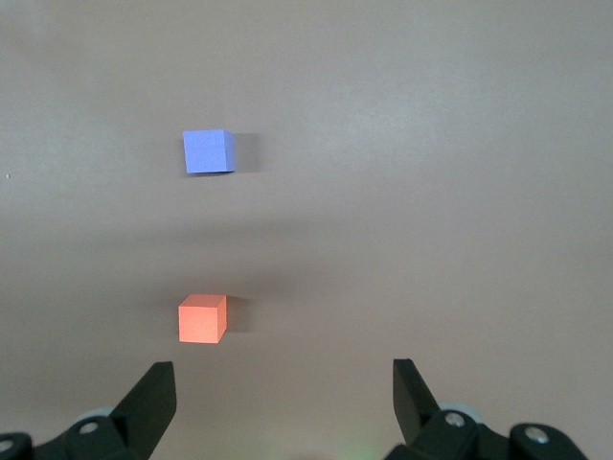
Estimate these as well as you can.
the purple block left-right offset: 13.0 cm left
